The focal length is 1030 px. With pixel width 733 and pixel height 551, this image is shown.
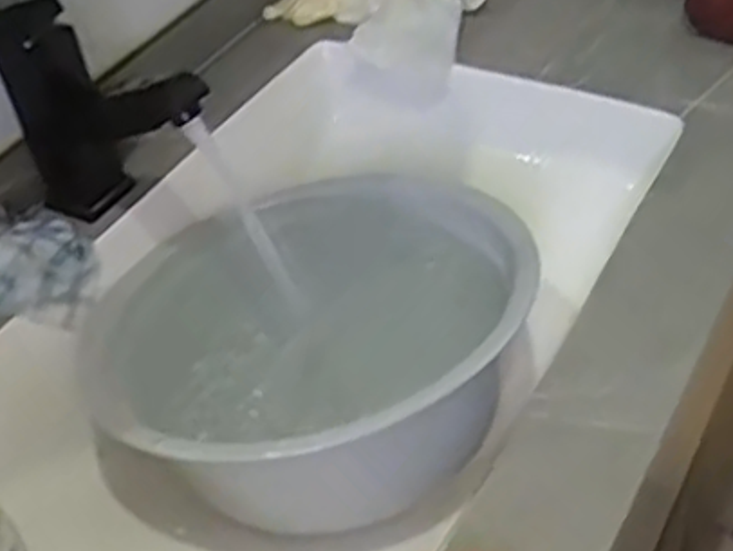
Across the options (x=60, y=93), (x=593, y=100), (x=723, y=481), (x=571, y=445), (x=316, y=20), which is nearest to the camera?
(x=571, y=445)

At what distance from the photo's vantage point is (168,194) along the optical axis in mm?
787

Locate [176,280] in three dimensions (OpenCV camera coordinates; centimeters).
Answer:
(-13.8, 0.4, 74.6)

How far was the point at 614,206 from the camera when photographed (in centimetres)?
78.5

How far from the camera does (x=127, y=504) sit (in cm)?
71.0

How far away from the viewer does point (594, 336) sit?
62.7 centimetres

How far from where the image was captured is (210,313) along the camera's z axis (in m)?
0.740

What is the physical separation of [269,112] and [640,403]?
1.498 ft

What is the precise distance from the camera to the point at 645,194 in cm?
76.4

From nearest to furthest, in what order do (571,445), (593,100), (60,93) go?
(571,445), (60,93), (593,100)

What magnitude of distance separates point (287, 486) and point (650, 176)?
0.352 meters

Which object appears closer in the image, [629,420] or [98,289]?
[629,420]

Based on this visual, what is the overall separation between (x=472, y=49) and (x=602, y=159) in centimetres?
19.4

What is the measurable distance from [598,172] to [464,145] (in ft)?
0.395

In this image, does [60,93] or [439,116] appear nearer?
[60,93]

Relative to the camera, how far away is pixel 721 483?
4.519 ft

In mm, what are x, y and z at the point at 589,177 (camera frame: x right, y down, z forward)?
(174, -76, 800)

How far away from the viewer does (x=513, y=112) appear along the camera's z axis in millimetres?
835

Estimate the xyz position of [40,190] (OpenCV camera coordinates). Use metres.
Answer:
(-0.241, -0.063, 0.762)

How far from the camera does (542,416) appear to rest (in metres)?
0.578

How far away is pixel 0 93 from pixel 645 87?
50.7 cm

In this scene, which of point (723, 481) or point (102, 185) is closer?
point (102, 185)

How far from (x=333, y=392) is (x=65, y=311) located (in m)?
0.201
